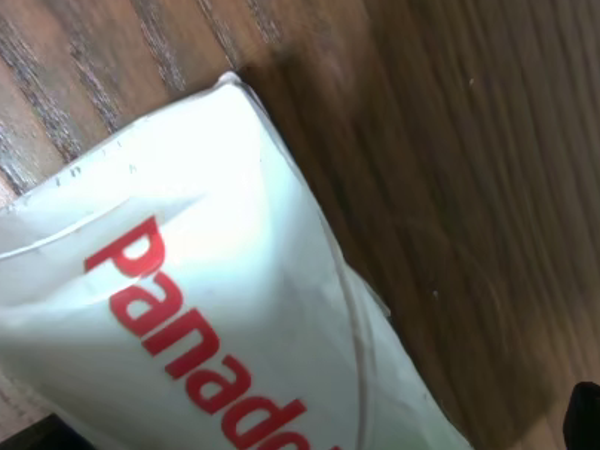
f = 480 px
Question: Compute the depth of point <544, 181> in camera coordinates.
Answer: About 11.3cm.

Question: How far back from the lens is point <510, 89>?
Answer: About 10.5cm.

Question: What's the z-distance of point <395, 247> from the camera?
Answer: About 10.7cm.

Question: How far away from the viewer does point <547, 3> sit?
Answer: About 10.2cm.

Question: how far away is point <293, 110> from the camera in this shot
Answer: About 9.5cm.

